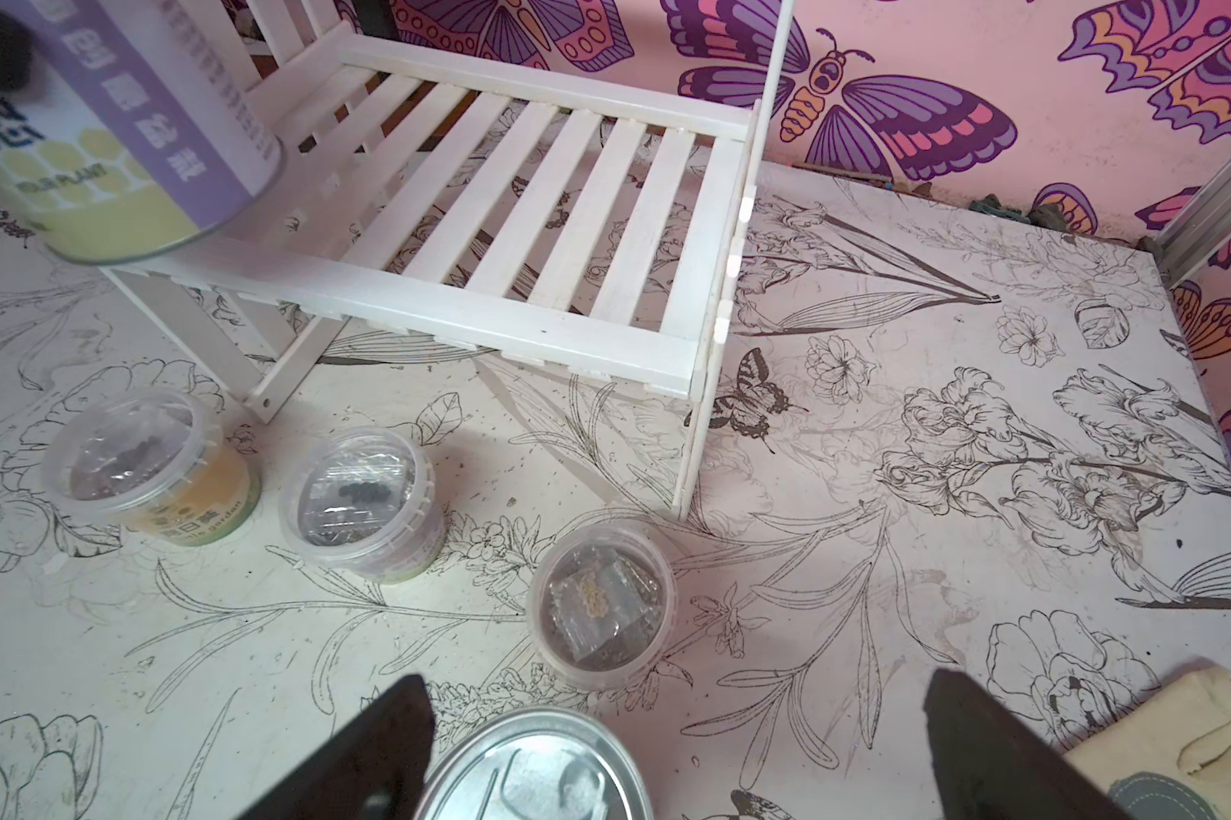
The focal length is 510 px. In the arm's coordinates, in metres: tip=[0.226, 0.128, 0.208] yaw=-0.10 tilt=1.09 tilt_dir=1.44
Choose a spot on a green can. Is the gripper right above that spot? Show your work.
Green can: at (529, 794)
Spot straight below the gripper: (658, 771)
Gap right in the picture ≈ -0.041 m
Gap up in the picture ≈ -0.011 m
Picture right, in the arm's axes = (cos(yaw), sin(yaw)) = (cos(-0.10), sin(-0.10)) = (0.995, -0.100)
Picture up, in the arm's axes = (-sin(yaw), cos(yaw)) = (0.100, 0.995)
Move = gap right × picture right + gap up × picture up = -0.041 × (0.995, -0.100) + (-0.011) × (0.100, 0.995) = (-0.042, -0.007) m
Goal = tip + move = (0.226, 0.128) + (-0.042, -0.007) = (0.184, 0.121) m
Length of the move = √((-0.042)² + (-0.007)²) = 0.043 m
Lined up (within 0.02 m)? 0.043 ≥ 0.02, so no
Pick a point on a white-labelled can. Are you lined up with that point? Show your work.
White-labelled can: at (122, 106)
Spot straight below the gripper: (658, 771)
Gap right in the picture ≈ -0.152 m
Gap up in the picture ≈ 0.124 m
Picture right, in the arm's axes = (cos(yaw), sin(yaw)) = (cos(-0.10), sin(-0.10)) = (0.995, -0.100)
Picture up, in the arm's axes = (-sin(yaw), cos(yaw)) = (0.100, 0.995)
Move = gap right × picture right + gap up × picture up = -0.152 × (0.995, -0.100) + 0.124 × (0.100, 0.995) = (-0.139, 0.139) m
Goal = tip + move = (0.226, 0.128) + (-0.139, 0.139) = (0.087, 0.267) m
Length of the move = √((-0.139)² + 0.139²) = 0.197 m
Lined up (within 0.02 m)? 0.197 ≥ 0.02, so no
